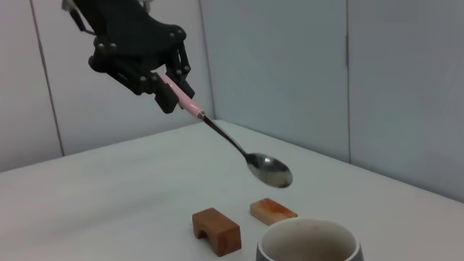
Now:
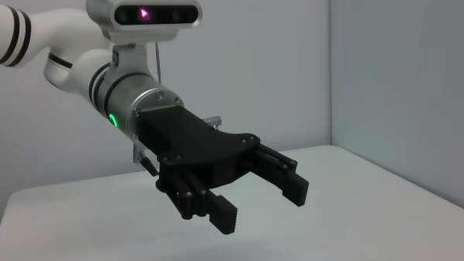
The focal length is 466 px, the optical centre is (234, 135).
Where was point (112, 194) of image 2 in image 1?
[13, 185]
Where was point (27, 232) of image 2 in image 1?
out of view
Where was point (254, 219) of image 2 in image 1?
[154, 186]
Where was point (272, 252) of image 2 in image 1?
[172, 208]
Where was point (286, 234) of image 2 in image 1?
[183, 192]
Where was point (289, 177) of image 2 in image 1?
moved
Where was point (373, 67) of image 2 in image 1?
[241, 47]
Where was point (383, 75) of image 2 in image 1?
[250, 53]
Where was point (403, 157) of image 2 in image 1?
[273, 120]
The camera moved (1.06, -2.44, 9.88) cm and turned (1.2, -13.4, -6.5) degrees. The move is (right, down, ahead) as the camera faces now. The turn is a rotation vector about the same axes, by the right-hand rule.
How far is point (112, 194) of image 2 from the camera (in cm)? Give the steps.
Same point in image 1: (13, 185)
Lens distortion: small
Corrected for the turn = (13, 185) rotated by (-1.2, 13.4, 6.5) degrees = (130, 173)
Shift in y = 173 - 194 = -21 px
Pixels from centre = 173 - 135 = 38 px
Depth = (focal length · move down - pixels from centre · move ahead) / shift = (466 · (-2.44) - 38 · 9.88) / (-21) = (-1137.04 - 375.44) / (-21) = -1512.48 / (-21) = 72.0 cm
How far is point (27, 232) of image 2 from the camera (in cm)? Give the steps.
Same point in image 1: out of view, so can't triangulate
Estimated depth ≈ 61.5 cm
